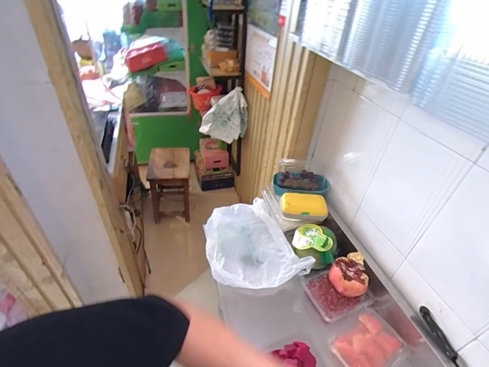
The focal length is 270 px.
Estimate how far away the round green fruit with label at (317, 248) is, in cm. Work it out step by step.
Opposite edges: (314, 224), (314, 269)
Physical span ≈ 14.2 cm
Apparent span = 269 - 224 = 45 px
Depth = focal length * physical span / apparent span = 270 * 14.2 / 45 = 85.2 cm
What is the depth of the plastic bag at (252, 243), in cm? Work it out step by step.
Opposite edges: (207, 258), (315, 259)
Physical span ≈ 35.9 cm
Apparent span = sqrt((315 - 207)^2 + (259 - 258)^2) = 108 px
Depth = focal length * physical span / apparent span = 270 * 35.9 / 108 = 89.8 cm
